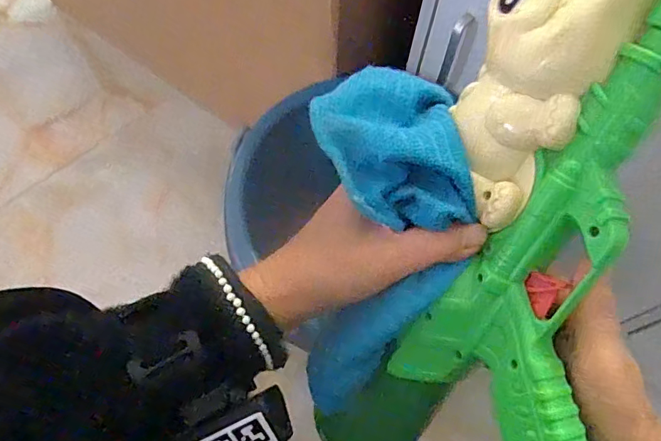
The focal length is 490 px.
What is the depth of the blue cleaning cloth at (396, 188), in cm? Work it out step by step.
Edges: (368, 65), (366, 385)
Actual span ≈ 17.0 cm
Span in the image = √((368 - 366)² + (385 - 65)²) = 320 px
Depth = focal length · actual span / span in the image = 490 · 17.0 / 320 = 26.0 cm
